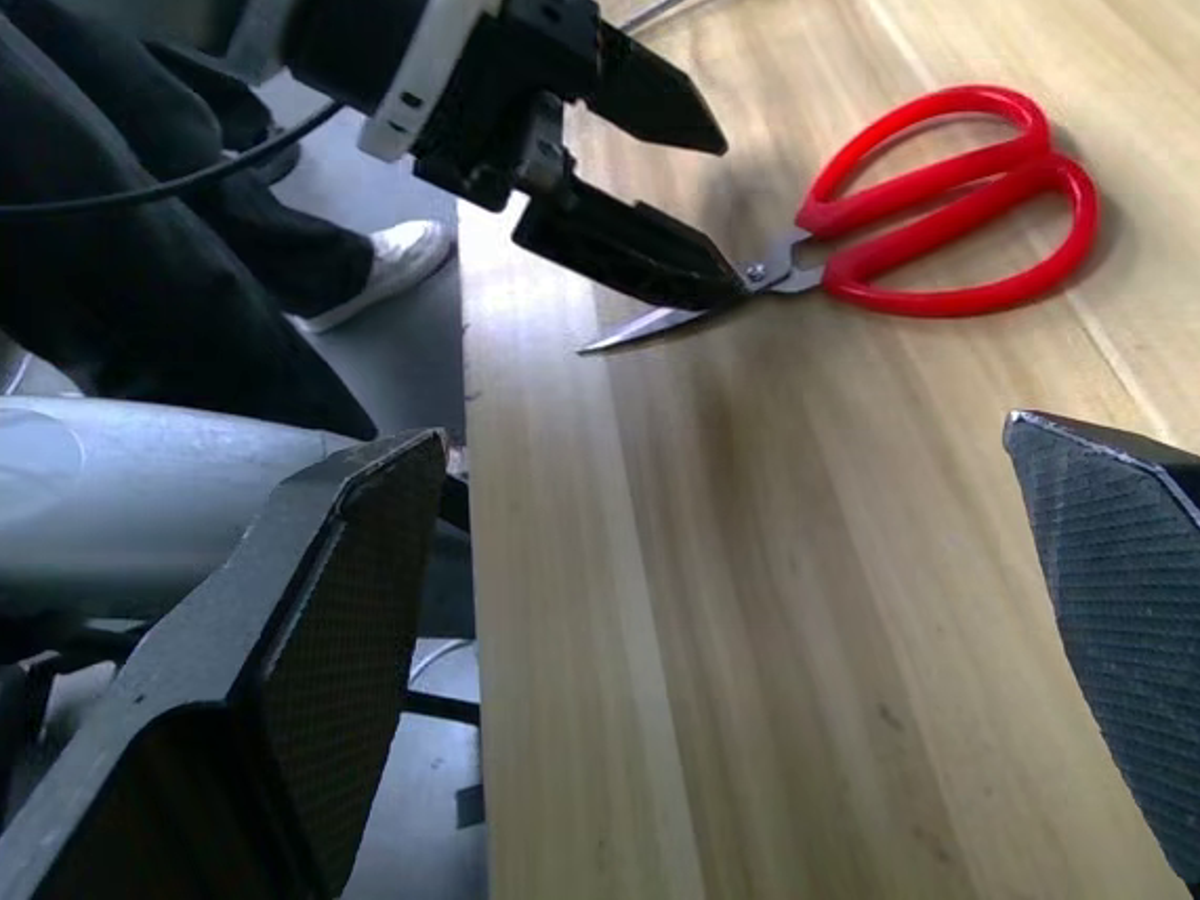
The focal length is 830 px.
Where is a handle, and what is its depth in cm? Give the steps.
Position in the image: (847, 274)
Edges: (869, 307), (1095, 199)
Apparent size = sqrt((1095 - 869)^2 + (307 - 199)^2) = 250 px
True size ≈ 7.0 cm
Depth = focal length * true size / apparent size = 830 * 7.0 / 250 = 23.2 cm
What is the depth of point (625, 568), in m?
0.24
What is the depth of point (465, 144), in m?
0.23
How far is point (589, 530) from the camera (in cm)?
24.8
